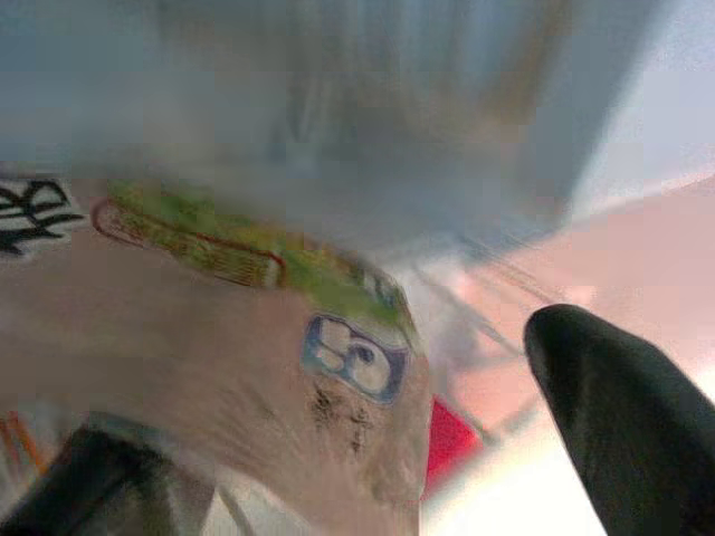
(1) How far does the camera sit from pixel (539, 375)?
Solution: 92 mm
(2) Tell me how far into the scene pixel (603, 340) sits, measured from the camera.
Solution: 79 mm
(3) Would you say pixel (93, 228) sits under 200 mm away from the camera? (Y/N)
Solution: Y
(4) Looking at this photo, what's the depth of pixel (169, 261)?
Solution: 84 mm
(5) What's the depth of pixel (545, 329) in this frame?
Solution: 94 mm
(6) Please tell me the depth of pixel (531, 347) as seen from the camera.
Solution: 97 mm
